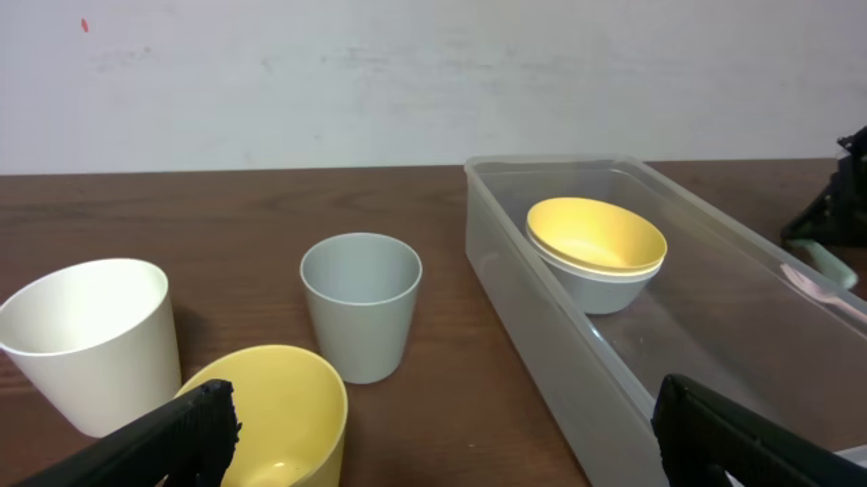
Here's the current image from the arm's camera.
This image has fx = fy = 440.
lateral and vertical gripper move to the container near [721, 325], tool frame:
right: 22.8 cm; down: 14.0 cm
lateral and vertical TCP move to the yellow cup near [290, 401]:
left: 7.7 cm; down: 10.5 cm
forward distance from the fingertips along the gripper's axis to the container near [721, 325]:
21.5 cm
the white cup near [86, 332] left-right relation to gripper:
left
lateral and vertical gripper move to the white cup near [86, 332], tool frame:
left: 21.6 cm; down: 9.5 cm
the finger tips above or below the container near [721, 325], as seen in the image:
below
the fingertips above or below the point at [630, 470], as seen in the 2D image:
above
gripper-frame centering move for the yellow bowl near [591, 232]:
right: 14.8 cm; down: 10.2 cm
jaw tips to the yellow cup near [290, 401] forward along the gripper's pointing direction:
10.1 cm
